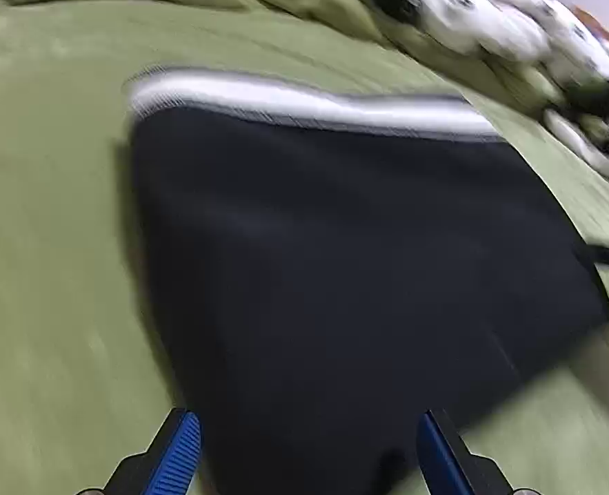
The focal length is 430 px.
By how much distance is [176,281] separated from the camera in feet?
0.626

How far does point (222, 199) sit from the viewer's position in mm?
220

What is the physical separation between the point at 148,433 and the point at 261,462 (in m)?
0.048

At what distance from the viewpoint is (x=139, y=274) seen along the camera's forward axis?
21.3 centimetres

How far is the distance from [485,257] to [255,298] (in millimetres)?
159

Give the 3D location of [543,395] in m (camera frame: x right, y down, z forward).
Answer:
(0.162, 0.094, 0.241)

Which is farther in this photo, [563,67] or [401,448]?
[563,67]

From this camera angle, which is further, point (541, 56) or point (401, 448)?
point (541, 56)

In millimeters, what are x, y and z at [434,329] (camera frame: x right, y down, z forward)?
(67, 41, 209)

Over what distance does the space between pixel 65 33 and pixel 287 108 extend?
38.8cm

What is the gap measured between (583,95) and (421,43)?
40.1 centimetres

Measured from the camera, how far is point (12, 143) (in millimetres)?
260

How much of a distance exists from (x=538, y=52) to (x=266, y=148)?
809 millimetres

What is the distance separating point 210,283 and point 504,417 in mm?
182

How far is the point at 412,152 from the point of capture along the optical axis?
0.987 feet

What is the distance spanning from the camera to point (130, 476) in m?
0.078

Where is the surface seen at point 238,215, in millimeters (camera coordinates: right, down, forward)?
(-33, -16, 215)

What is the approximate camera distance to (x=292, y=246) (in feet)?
0.697

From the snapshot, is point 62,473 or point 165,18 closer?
point 62,473

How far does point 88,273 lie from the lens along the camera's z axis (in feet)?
0.662

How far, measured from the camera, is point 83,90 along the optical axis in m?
0.340

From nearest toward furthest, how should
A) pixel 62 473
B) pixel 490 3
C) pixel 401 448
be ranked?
1. pixel 62 473
2. pixel 401 448
3. pixel 490 3

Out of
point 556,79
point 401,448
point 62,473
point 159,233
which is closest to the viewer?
point 62,473
